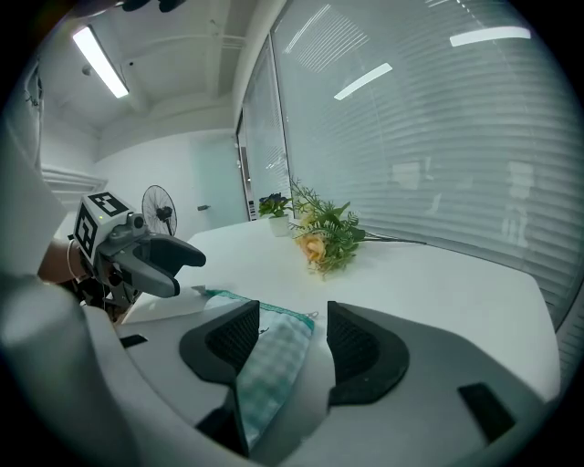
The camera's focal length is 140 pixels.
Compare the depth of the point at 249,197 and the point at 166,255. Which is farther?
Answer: The point at 249,197.
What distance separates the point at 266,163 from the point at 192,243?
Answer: 830mm.
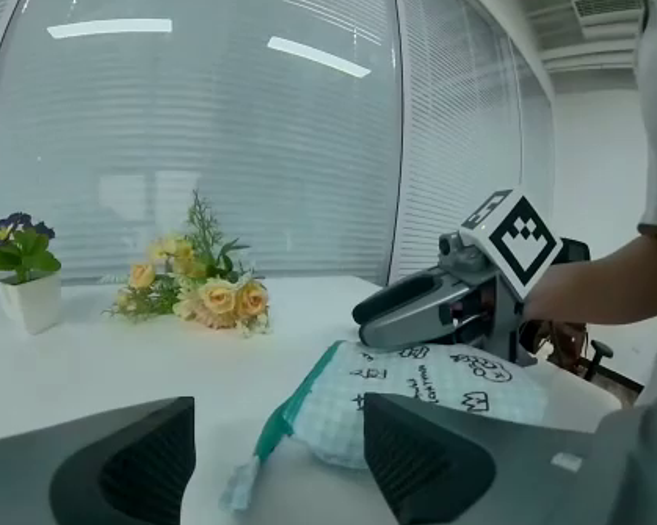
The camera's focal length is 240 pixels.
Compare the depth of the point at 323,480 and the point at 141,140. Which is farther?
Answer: The point at 141,140.
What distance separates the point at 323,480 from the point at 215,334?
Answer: 202mm.
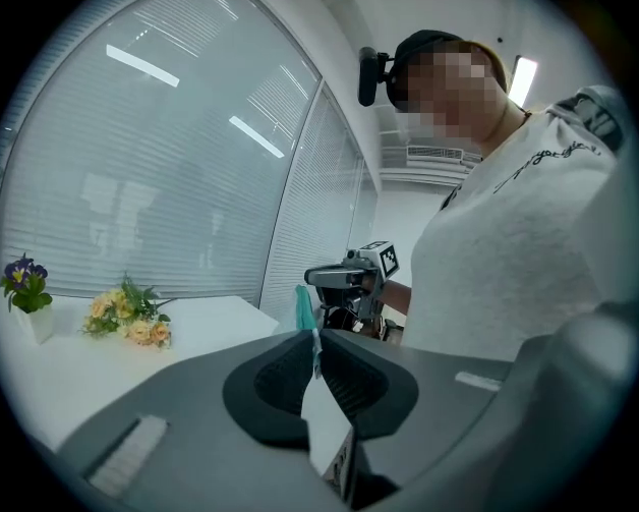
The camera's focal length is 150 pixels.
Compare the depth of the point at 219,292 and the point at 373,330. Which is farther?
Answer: The point at 373,330.
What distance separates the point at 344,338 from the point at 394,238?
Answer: 2775mm.
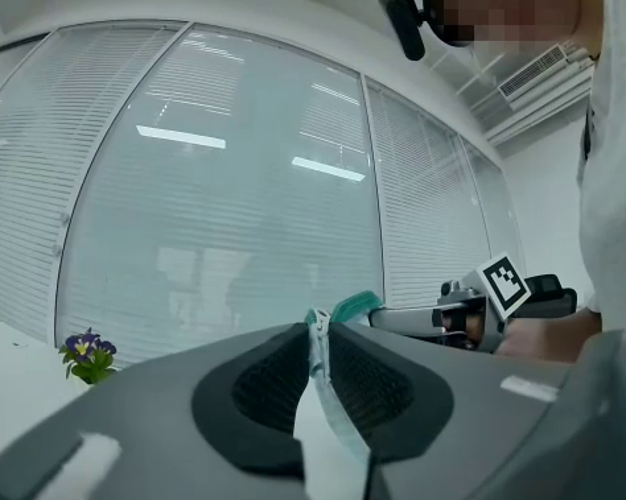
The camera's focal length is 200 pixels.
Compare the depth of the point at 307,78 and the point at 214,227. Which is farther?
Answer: The point at 307,78.
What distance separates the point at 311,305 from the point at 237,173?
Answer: 495mm.
